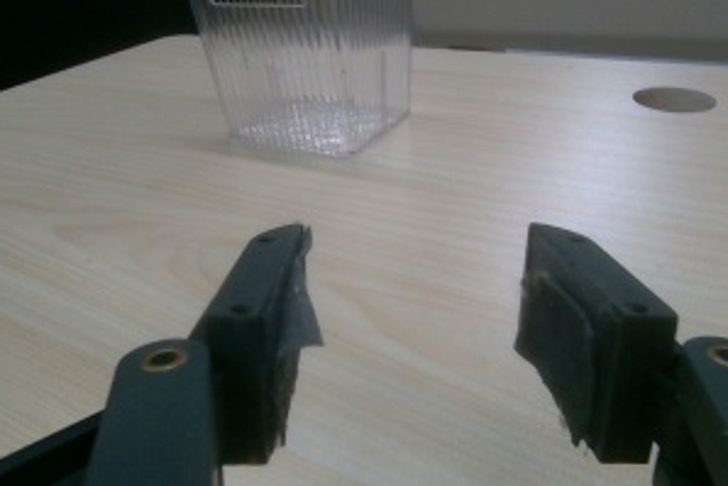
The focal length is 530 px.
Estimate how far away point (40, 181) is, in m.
0.316
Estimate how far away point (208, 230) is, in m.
0.256
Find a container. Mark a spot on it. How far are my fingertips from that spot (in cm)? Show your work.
Where the fingertips would meet: at (409, 270), depth: about 11.2 cm
Container: at (323, 54), depth: about 27.4 cm
Ahead = object depth - fingertip depth = 27.4 - 11.2 = 16.2 cm
Right of the fingertips: about -3.1 cm
Down from the fingertips: about -10.0 cm
Straight-line distance = sqrt(ahead^2 + right^2 + down^2) = sqrt(16.2^2 + (-3.1)^2 + (-10.0)^2) = 19.3 cm
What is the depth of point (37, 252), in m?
0.253
